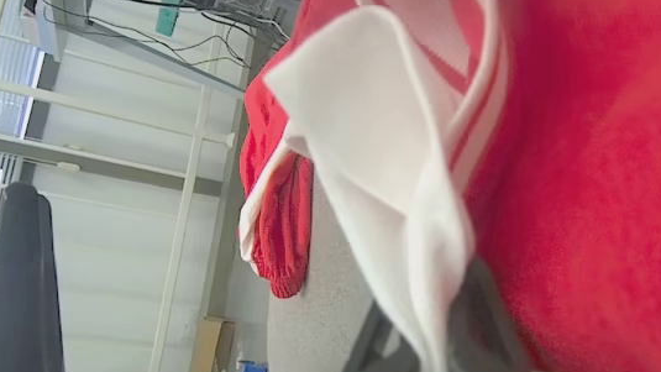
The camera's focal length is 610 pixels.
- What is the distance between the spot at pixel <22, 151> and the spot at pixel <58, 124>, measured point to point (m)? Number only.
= 0.14
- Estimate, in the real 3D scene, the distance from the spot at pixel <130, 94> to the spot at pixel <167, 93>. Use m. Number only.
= 0.12
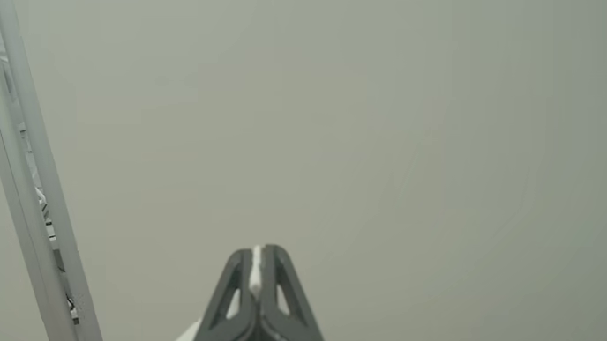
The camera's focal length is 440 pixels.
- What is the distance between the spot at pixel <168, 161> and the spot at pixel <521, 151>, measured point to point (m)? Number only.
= 0.40
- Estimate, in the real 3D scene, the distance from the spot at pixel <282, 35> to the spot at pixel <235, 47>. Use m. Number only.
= 0.05
